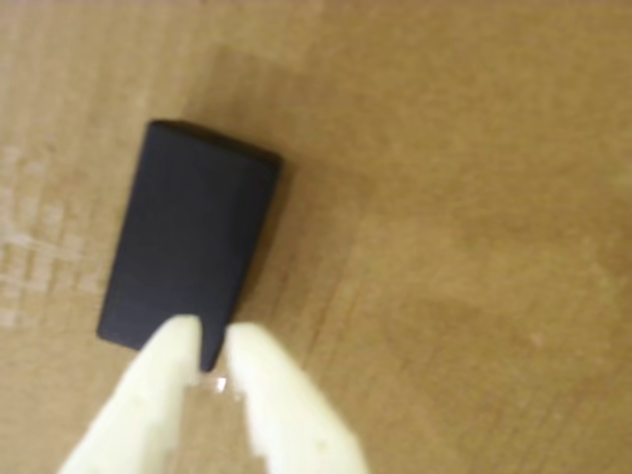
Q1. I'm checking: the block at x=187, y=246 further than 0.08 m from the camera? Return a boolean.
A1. True

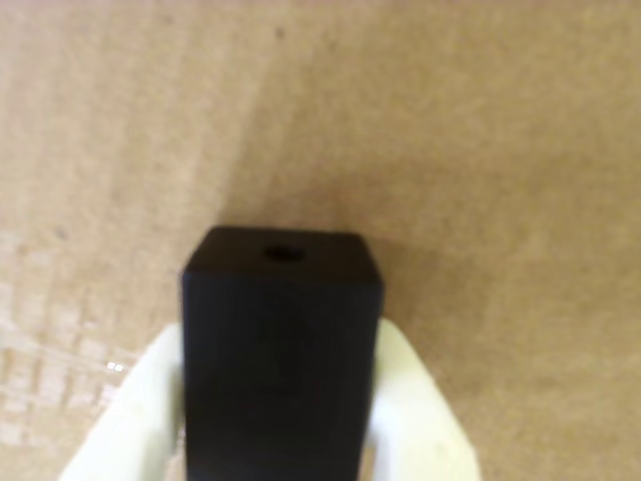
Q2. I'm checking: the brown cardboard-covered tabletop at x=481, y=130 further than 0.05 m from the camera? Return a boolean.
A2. True

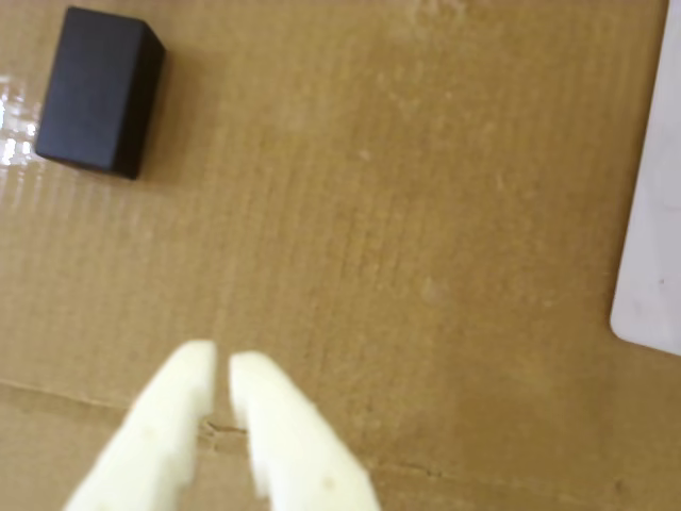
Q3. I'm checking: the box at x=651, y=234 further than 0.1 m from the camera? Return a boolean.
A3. True

